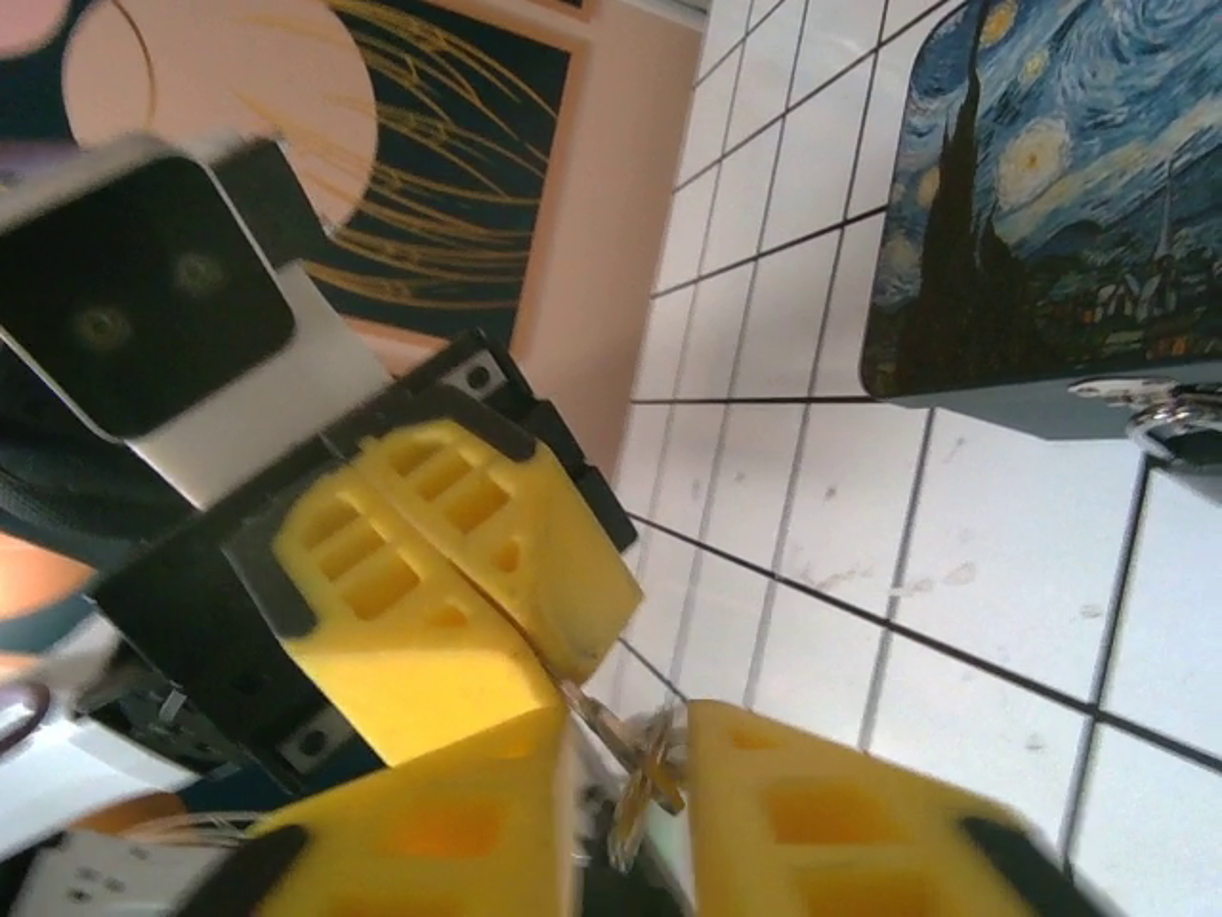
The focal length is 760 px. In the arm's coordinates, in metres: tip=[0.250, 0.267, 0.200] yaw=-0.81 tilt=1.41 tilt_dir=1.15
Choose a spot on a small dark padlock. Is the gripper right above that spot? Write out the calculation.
Small dark padlock: pixel (1175, 425)
Going straight down, the gripper lands: right of the picture
Gap right in the picture ≈ 0.013 m, after correcting for the viewing angle (in raw pixels, the point is left of the landing spot)
Gap up in the picture ≈ 0.087 m
Picture right, in the arm's axes = (cos(yaw), sin(yaw)) = (cos(-0.81), sin(-0.81)) = (0.689, -0.724)
Picture up, in the arm's axes = (-sin(yaw), cos(yaw)) = (0.724, 0.689)
Move = gap right × picture right + gap up × picture up = 0.013 × (0.689, -0.724) + 0.087 × (0.724, 0.689) = (0.072, 0.051) m
Target = tip + move = (0.250, 0.267) + (0.072, 0.051) = (0.322, 0.318) m
Distance to move = √(0.072² + 0.051²) = 0.088 m
Lined up (within 0.02 m)? 0.088 ≥ 0.02, so no
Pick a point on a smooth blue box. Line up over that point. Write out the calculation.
Smooth blue box: pixel (1070, 211)
Going straight down, the gripper lands: right of the picture
Gap right in the picture ≈ 0.034 m, after correcting for the viewing angle (in raw pixels, the point is left of the landing spot)
Gap up in the picture ≈ 0.128 m
Picture right, in the arm's axes = (cos(yaw), sin(yaw)) = (cos(-0.81), sin(-0.81)) = (0.689, -0.724)
Picture up, in the arm's axes = (-sin(yaw), cos(yaw)) = (0.724, 0.689)
Move = gap right × picture right + gap up × picture up = 0.034 × (0.689, -0.724) + 0.128 × (0.724, 0.689) = (0.116, 0.064) m
Target = tip + move = (0.250, 0.267) + (0.116, 0.064) = (0.366, 0.331) m
Distance to move = √(0.116² + 0.064²) = 0.132 m
Lined up already (within 0.02 m)? 0.132 ≥ 0.02, so no
